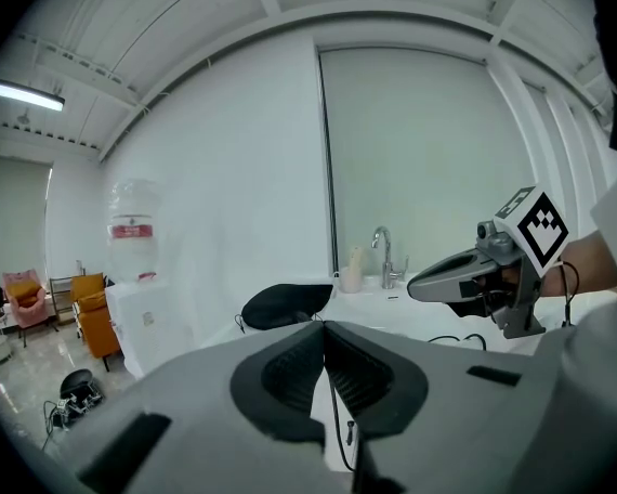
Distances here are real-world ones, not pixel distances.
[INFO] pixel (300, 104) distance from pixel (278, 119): 15 centimeters
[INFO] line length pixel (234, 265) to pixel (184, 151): 100 centimeters
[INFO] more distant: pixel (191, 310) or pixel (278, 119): pixel (191, 310)
